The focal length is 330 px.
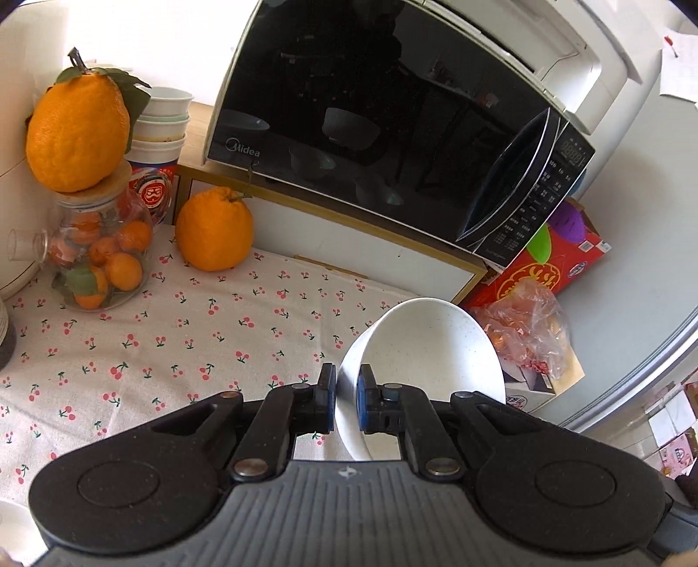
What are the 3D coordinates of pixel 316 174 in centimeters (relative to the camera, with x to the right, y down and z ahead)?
(-3.2, -13.3, 33.7)

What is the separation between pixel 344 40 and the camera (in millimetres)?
235

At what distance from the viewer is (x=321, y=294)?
421 mm

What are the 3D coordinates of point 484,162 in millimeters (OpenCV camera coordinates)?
(167, -160, 341)

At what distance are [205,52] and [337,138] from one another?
39.2cm

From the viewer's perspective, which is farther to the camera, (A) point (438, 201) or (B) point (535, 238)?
(B) point (535, 238)

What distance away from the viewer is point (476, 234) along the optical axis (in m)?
0.40

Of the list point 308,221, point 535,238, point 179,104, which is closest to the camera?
point 179,104

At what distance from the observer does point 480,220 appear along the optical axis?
38.9cm

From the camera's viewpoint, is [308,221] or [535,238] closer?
[308,221]

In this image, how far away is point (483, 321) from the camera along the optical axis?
0.65m

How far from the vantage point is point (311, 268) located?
17.62 inches

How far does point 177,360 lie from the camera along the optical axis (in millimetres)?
271

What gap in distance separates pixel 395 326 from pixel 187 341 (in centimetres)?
21.4

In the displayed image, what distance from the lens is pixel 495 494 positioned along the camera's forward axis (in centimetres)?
4.8

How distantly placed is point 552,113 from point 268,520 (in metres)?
0.43

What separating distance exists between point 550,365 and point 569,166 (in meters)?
0.43

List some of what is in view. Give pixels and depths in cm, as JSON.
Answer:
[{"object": "black microwave", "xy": [371, 114], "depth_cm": 29.5}, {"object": "cherry-print tablecloth", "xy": [174, 331], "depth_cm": 28.8}, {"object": "white speckled bowl", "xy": [436, 349], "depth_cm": 19.1}]
